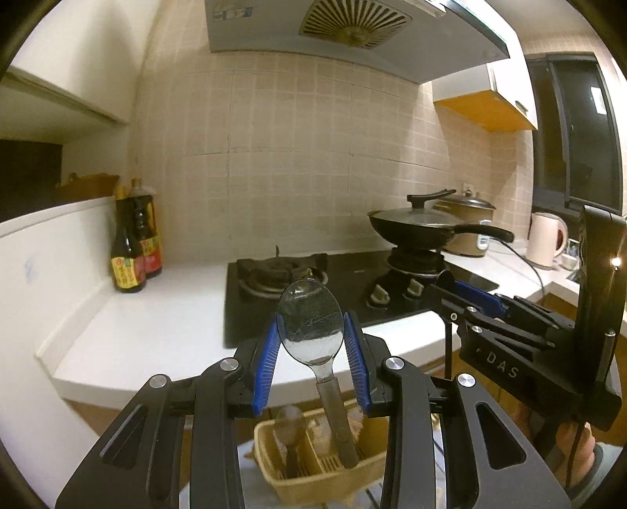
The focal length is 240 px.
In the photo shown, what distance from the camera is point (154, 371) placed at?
26.4cm

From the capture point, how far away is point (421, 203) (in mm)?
661

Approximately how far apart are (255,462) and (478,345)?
0.33 meters

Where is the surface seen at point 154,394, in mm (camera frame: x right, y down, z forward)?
(-52, 44, 57)

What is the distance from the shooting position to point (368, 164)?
2.758 feet

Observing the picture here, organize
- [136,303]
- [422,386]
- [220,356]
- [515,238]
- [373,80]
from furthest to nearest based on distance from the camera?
[515,238] → [373,80] → [136,303] → [220,356] → [422,386]

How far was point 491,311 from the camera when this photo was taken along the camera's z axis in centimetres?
15.0

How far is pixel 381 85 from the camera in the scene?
29.60 inches

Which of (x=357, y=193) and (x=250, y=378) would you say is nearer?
(x=250, y=378)

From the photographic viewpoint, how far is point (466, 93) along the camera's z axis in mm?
654

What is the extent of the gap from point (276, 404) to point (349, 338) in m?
0.26

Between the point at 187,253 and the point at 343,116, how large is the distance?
728 mm

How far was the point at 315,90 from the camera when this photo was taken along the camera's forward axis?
0.70m

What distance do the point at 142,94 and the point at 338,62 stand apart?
28.09 inches

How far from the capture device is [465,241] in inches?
32.43

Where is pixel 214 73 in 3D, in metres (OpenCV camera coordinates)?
(-0.328, -0.620, 0.573)

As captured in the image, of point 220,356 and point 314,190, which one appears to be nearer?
point 220,356

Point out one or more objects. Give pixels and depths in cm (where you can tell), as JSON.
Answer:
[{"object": "wicker utensil basket", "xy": [309, 473]}, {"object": "black gas hob", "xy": [356, 280], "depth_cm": 59.5}, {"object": "range hood", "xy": [352, 35]}, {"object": "white countertop", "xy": [156, 321], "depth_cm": 38.8}, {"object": "beige tiled wall", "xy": [298, 156], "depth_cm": 75.7}, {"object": "clear spoon", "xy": [309, 329]}]
